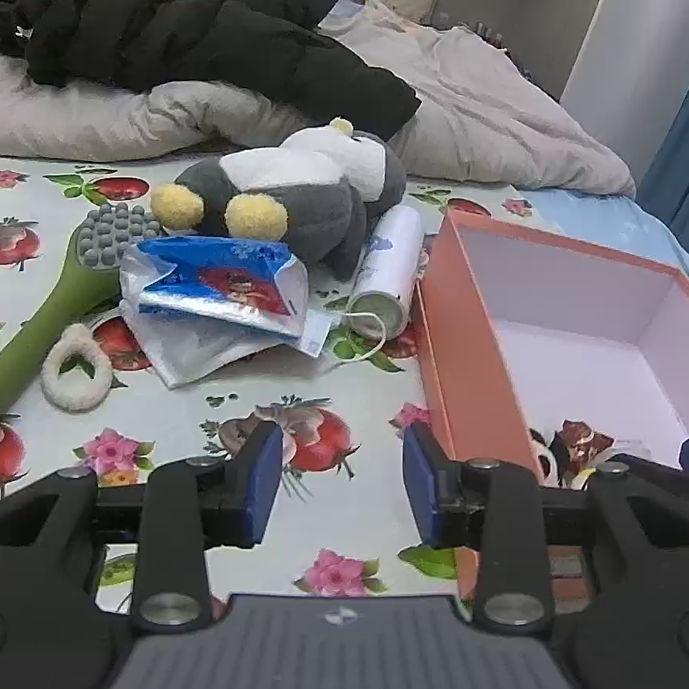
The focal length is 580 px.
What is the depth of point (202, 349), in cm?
45.6
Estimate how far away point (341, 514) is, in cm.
39.5
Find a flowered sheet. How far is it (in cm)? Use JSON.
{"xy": [50, 248], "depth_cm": 53.9}
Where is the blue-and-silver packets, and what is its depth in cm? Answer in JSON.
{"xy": [221, 287], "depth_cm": 47.9}
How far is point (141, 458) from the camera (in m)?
0.389
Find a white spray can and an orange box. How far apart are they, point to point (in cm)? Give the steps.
White spray can: at (392, 272), depth ≈ 56.6 cm
Orange box: at (451, 318), depth ≈ 49.4 cm
Offset in the image plane ≈ 6.2 cm
Depth offset = 56.6 - 49.4 = 7.2 cm
Distance = sqrt(offset in the image plane^2 + depth offset^2) = sqrt(6.2^2 + 7.2^2) = 9.5 cm
